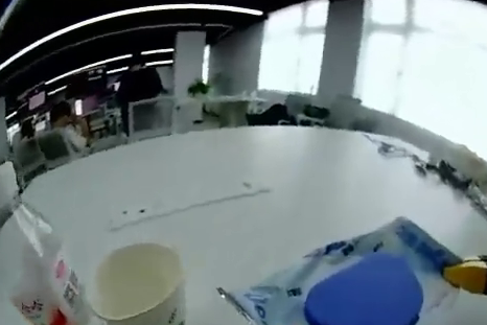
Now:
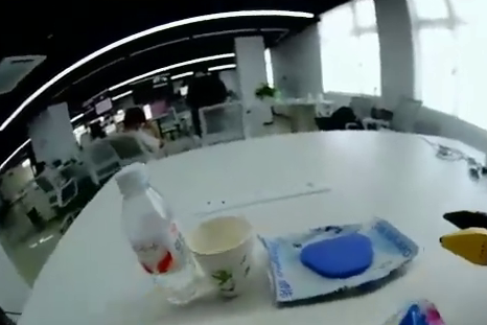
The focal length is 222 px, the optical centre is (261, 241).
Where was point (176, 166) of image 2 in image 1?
[95, 167]
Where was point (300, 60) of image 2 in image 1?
[239, 58]
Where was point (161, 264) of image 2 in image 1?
out of view
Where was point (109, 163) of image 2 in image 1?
[35, 166]
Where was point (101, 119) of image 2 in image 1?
[35, 116]
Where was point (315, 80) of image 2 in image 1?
[250, 79]
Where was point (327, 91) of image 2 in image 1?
[261, 89]
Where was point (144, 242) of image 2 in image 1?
[24, 299]
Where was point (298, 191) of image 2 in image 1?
[235, 194]
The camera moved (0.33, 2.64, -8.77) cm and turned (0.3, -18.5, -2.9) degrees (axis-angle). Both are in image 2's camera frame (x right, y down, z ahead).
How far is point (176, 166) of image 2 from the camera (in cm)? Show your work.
Match in image 1: (95, 167)
Lens distortion: too large to triangulate
Depth by eye ≈ 72.9 cm
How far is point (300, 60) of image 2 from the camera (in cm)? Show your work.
Match in image 1: (239, 58)
Lens distortion: too large to triangulate
Depth by eye ≈ 368.0 cm
